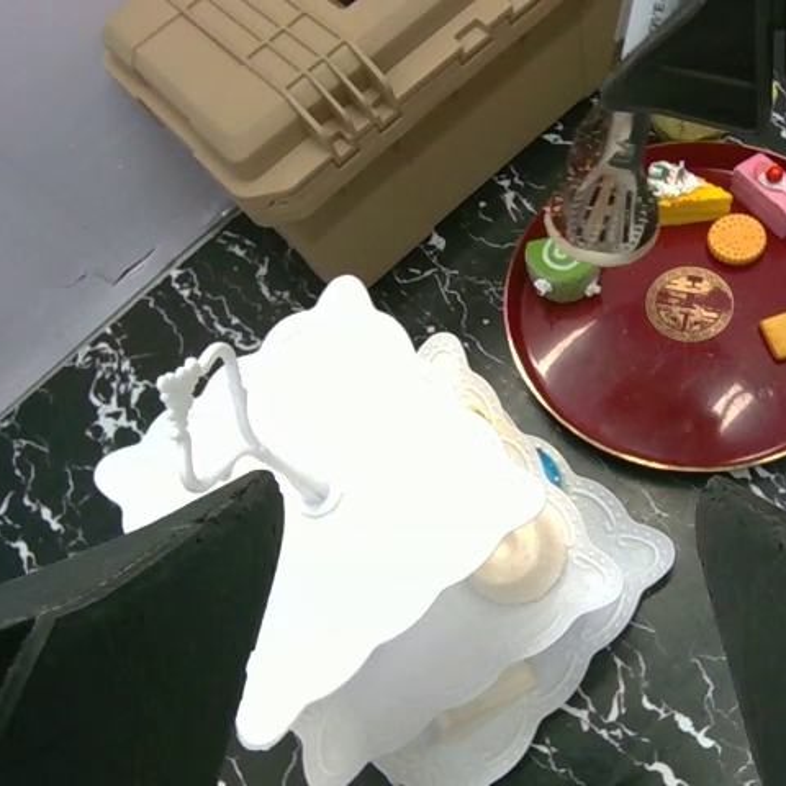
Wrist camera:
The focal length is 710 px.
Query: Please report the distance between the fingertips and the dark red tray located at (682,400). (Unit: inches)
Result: It's 16.9 inches.
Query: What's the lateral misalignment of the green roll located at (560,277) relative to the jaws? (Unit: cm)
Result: Should be 5.3 centimetres to the right.
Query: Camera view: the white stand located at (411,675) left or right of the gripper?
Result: From what I can see, left.
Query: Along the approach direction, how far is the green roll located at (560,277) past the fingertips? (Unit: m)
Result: Roughly 0.362 metres ahead of the tips.
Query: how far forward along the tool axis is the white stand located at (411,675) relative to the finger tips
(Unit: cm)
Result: Approximately 4.2 centimetres.
